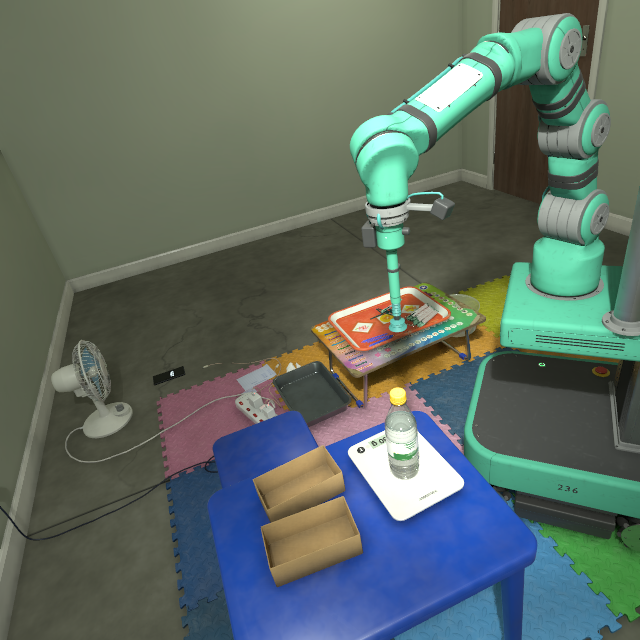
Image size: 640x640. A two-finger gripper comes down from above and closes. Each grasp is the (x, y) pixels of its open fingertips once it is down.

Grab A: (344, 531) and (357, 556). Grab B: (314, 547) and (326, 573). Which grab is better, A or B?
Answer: B

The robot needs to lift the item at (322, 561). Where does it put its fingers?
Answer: [[314, 549], [321, 572]]

